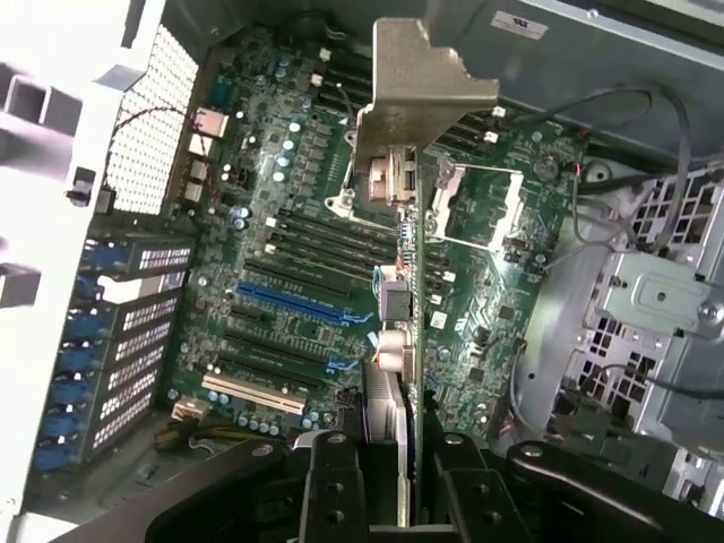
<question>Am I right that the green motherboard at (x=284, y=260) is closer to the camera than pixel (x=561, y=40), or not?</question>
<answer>no</answer>
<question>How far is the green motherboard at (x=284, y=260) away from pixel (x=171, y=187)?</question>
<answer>They're about 102 millimeters apart.</answer>
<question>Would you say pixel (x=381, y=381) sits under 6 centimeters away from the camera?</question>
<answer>no</answer>
